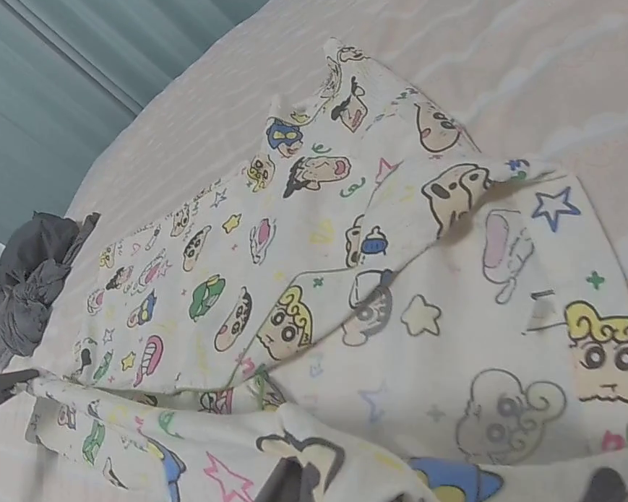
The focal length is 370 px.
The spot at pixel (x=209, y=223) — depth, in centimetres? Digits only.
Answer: 40.2
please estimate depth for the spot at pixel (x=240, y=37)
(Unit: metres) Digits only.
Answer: 1.001
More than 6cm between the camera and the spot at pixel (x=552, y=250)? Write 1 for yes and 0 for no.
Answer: 1
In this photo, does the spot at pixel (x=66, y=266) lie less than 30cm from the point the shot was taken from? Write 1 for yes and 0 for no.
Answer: 0
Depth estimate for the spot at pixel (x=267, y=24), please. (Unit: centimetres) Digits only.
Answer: 88.0
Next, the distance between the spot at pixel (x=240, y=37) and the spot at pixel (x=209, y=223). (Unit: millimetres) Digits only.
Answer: 854
